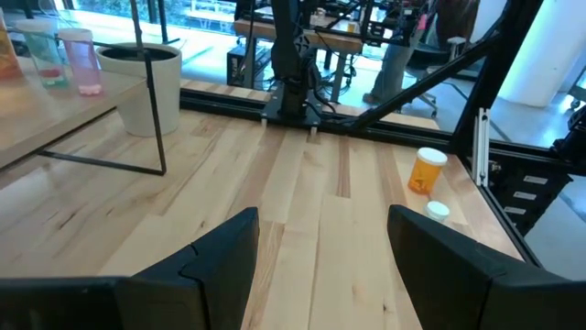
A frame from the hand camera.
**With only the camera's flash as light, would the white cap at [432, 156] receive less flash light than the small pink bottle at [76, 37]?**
yes

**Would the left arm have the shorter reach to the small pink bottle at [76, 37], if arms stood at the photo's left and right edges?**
yes

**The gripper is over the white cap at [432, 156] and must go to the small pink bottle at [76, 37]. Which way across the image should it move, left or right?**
left

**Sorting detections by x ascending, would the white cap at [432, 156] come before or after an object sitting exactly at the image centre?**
after

